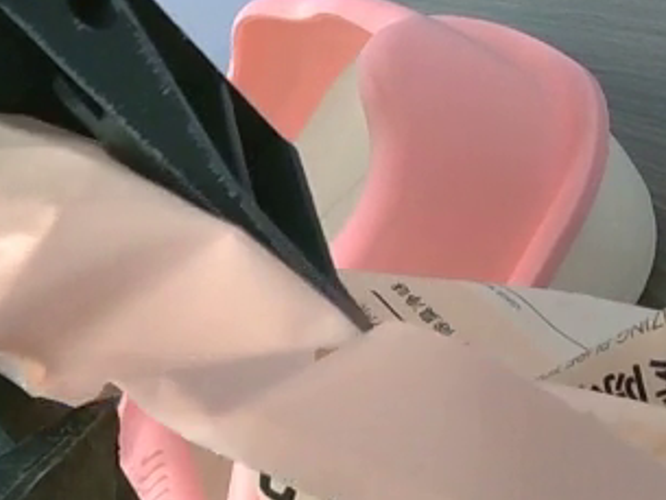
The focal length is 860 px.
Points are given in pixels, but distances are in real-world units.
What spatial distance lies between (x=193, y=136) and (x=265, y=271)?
0.027 meters

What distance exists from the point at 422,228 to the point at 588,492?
0.691ft

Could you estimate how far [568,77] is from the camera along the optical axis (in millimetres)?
339

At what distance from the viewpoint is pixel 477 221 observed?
313 mm

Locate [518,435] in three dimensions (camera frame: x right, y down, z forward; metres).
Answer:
(0.025, 0.025, 0.115)

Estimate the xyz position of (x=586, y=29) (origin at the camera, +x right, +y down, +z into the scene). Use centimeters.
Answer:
(14.0, -12.1, 48.8)

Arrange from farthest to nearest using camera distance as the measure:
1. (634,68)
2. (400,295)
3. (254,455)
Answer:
(634,68)
(400,295)
(254,455)

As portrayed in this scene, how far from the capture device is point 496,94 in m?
0.328

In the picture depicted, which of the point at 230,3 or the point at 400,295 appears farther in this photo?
the point at 230,3

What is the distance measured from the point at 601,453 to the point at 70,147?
10.0cm

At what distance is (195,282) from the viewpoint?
0.137 metres

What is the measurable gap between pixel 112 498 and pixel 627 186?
0.269 meters

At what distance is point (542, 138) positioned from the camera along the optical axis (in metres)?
0.324

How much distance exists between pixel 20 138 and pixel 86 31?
22 millimetres

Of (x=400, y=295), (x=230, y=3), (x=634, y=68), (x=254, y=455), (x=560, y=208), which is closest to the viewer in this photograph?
(x=254, y=455)

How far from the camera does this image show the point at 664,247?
1.225 feet

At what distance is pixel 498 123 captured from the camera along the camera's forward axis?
32.1 centimetres

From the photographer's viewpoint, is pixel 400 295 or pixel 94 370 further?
pixel 400 295

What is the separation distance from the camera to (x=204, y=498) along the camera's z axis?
47.4 cm

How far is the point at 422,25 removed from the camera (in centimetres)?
33.4

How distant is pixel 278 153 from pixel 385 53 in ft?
0.445

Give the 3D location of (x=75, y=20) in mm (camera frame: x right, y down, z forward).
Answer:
(-44, -39, 147)

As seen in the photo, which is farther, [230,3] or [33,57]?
[230,3]
